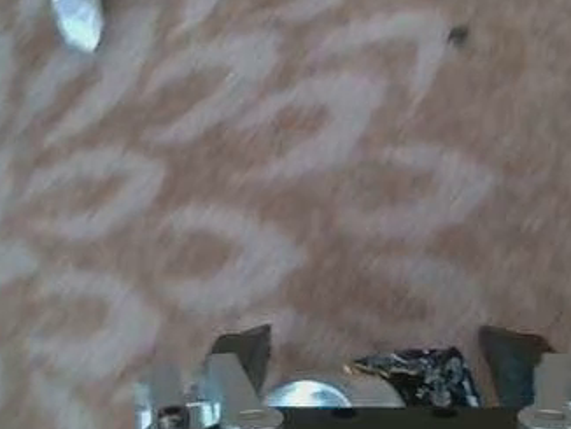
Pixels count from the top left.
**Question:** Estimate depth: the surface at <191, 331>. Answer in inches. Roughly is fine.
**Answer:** 9

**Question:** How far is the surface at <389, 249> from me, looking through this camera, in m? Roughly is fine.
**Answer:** 0.23

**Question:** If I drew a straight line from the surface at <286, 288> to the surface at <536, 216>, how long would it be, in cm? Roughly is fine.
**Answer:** 9

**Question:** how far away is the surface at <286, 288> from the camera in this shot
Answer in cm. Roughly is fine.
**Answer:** 24

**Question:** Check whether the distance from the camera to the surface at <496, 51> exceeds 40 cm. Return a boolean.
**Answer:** False

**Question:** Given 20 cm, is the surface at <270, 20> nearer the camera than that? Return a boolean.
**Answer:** False

